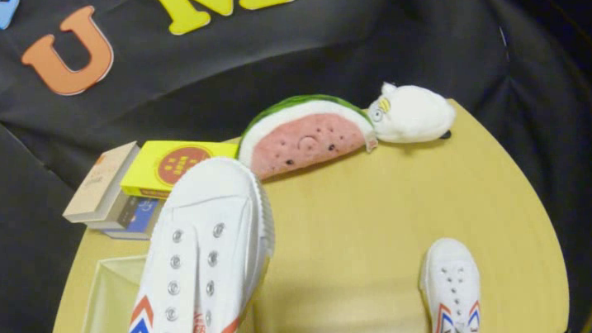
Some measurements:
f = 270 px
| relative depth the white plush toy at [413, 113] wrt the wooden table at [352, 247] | 8 cm |
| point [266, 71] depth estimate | 72 cm |
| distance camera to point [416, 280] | 34 cm |
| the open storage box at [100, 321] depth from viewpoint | 23 cm |
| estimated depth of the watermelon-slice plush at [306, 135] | 51 cm |
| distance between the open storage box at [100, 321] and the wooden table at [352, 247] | 42 cm |
